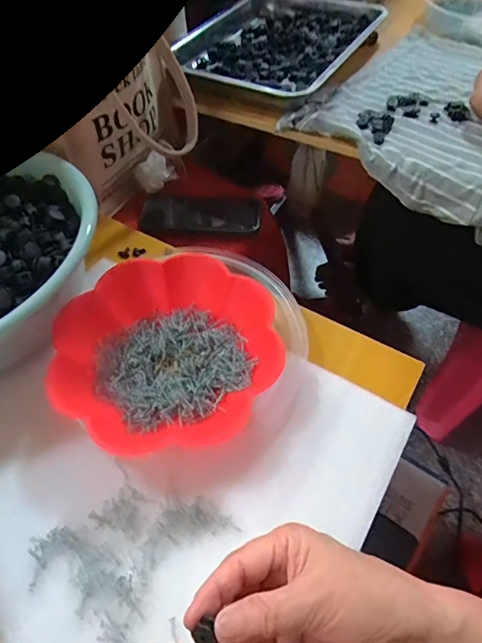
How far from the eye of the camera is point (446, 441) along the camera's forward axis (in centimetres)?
86.7

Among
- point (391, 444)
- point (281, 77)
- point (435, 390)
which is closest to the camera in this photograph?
point (391, 444)

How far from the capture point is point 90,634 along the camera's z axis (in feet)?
1.05

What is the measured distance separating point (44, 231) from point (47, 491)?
25.1 centimetres

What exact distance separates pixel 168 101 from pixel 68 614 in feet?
2.14

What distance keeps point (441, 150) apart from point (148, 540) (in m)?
0.55

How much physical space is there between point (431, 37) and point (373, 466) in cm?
71.0

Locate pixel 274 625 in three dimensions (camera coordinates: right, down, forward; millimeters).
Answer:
(18, 165, 244)

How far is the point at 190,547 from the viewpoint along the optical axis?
352 millimetres

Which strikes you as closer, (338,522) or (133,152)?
(338,522)

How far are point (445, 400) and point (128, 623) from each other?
69.1cm

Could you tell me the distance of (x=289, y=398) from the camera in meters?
0.42

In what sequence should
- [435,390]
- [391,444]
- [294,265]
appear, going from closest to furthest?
[391,444] < [435,390] < [294,265]

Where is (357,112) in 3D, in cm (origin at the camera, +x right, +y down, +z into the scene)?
(16.2, -29.0, 62.1)

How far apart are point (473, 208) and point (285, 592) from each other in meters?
0.47

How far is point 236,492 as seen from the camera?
0.37 m

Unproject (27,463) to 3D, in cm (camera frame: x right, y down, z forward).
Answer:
(-19.0, 12.6, 39.4)

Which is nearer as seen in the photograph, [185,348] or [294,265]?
[185,348]

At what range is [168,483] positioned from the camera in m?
0.38

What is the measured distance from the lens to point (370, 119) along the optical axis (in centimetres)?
60.4

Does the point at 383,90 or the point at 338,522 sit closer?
the point at 338,522

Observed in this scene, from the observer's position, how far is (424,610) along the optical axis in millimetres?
261

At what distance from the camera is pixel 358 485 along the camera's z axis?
378mm
